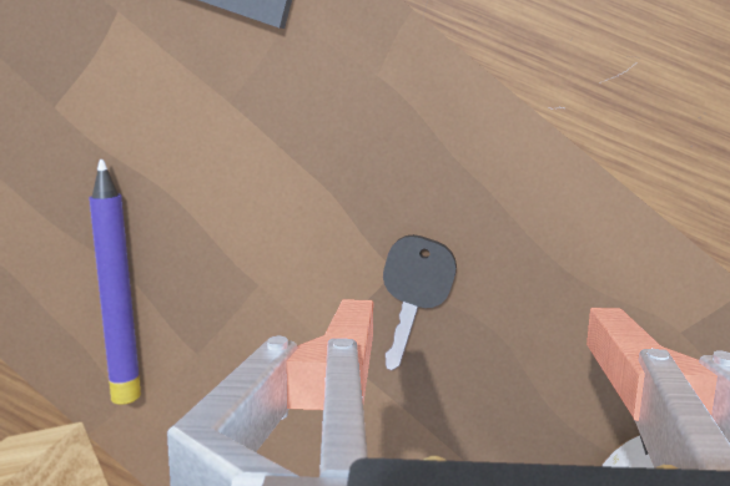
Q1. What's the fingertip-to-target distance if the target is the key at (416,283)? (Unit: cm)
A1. 6.1cm

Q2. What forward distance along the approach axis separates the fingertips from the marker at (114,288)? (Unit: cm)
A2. 7.4cm

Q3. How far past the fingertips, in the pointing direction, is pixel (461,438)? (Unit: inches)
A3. 2.2in

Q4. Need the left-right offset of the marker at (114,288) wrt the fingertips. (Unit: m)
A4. 0.143m to the left

